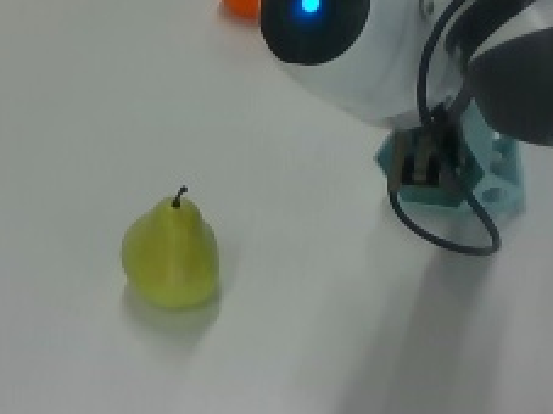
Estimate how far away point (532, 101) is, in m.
0.781
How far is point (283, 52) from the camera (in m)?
0.820
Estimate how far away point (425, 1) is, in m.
0.835
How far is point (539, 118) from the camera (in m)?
0.787
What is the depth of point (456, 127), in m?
1.034
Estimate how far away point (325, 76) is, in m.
0.818
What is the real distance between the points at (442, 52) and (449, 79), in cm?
2.8
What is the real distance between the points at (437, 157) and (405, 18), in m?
0.272
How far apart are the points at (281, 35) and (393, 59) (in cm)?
6.6
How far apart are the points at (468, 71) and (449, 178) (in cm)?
23.6
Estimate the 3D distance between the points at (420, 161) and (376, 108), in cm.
13.8
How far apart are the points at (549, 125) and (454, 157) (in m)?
0.271
